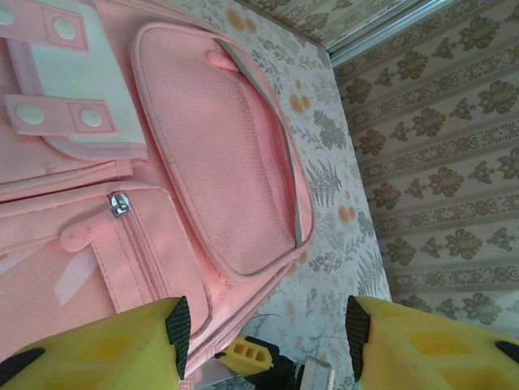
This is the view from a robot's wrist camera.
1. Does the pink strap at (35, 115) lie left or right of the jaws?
To bring the tool in line with the pink strap at (35, 115), nudge it left.
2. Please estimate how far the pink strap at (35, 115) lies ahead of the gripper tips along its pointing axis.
The pink strap at (35, 115) lies ahead of the gripper tips, along the gripper axis, by 4.0 inches.
